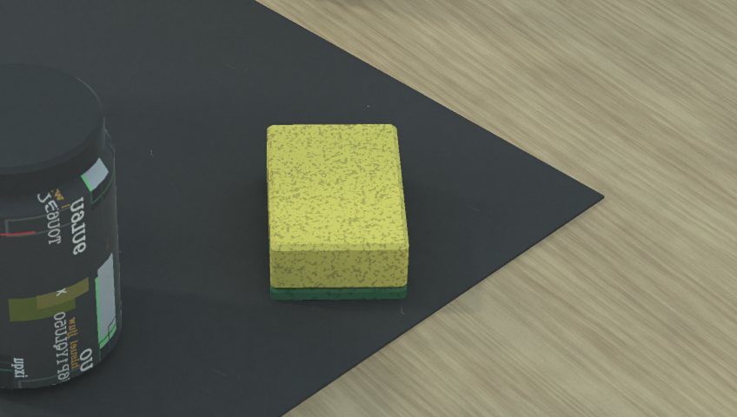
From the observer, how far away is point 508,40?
117.9 centimetres

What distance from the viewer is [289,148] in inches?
41.28

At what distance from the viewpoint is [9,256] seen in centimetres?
91.3

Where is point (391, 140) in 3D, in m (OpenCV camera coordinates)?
(0.010, -0.030, 1.056)

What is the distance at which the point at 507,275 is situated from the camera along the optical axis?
3.388ft

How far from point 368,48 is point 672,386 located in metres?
0.275

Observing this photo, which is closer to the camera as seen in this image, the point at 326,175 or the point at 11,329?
the point at 11,329

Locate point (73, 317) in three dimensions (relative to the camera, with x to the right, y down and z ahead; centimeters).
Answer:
(-11.8, 4.3, 94.3)

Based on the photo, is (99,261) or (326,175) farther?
(326,175)

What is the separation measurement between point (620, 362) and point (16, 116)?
0.272m

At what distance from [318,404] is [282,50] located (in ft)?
0.838

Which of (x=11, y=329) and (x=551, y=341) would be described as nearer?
(x=11, y=329)

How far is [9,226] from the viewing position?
90.4cm

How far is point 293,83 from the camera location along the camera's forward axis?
1.141 m

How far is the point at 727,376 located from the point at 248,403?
7.88 inches

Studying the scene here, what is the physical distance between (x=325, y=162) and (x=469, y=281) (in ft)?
0.272

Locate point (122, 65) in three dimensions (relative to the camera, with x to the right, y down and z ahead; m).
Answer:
(-0.119, -0.069, 1.149)

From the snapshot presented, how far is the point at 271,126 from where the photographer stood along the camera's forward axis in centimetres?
106.2

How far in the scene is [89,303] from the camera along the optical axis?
3.103 ft

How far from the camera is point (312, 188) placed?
1026mm
